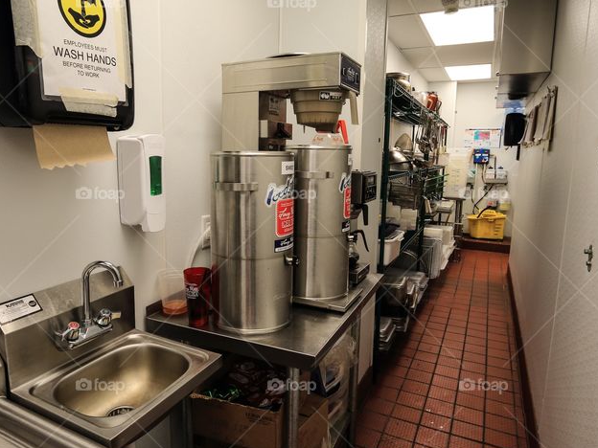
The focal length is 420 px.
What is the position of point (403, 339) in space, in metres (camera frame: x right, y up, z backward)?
(0.86, -0.95, -3.53)

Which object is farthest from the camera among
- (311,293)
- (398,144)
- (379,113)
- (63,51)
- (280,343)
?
(398,144)

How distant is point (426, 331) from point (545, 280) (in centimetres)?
141

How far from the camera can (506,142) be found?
461cm

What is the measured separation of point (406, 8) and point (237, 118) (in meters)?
2.69

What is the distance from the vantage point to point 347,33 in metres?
2.11

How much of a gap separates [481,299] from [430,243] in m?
0.91

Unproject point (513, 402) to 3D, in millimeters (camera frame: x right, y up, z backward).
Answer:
(1339, -1122, -2743)

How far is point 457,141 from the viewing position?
773 centimetres

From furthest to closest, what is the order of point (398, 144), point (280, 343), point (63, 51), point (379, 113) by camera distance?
1. point (398, 144)
2. point (379, 113)
3. point (280, 343)
4. point (63, 51)

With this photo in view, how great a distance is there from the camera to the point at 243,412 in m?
1.52

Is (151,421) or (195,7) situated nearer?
(151,421)

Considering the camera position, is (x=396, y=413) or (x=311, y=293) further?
(x=396, y=413)

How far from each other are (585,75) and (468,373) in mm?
2063

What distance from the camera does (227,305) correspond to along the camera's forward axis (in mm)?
1454

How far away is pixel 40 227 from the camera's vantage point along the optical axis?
112 cm

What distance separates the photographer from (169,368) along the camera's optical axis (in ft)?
4.42

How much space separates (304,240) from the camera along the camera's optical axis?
1667 mm

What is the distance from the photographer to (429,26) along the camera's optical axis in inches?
165

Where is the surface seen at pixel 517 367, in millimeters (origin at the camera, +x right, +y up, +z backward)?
(1578, -1041, -3172)

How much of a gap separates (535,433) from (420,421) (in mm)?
567

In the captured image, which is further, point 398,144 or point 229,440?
point 398,144

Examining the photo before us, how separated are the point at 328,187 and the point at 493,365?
2353 millimetres
